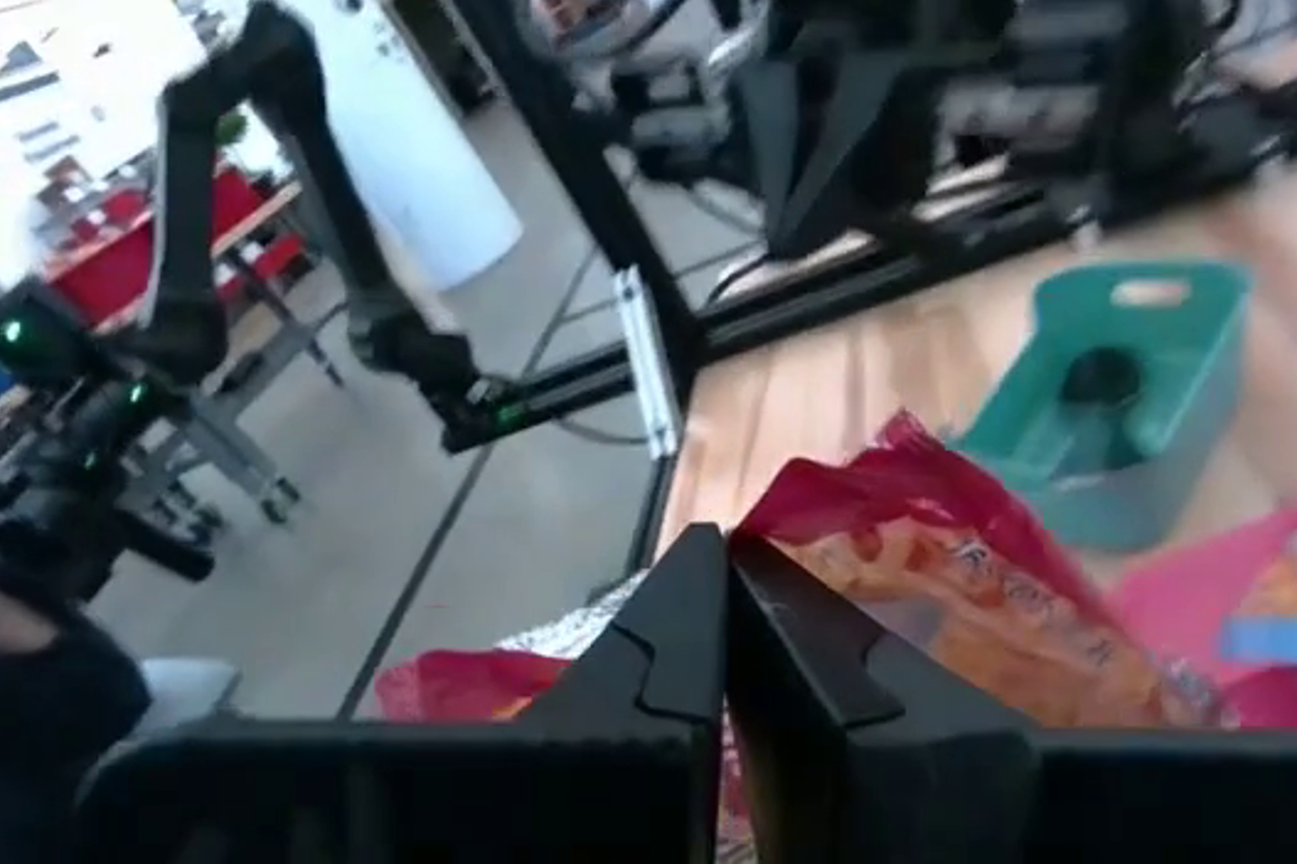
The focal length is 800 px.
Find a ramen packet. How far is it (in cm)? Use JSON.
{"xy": [904, 528], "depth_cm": 11.9}
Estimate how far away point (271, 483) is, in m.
3.422
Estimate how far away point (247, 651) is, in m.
2.648
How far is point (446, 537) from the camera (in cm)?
256.9
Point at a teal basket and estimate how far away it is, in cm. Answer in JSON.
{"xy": [1096, 505], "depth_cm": 33.9}
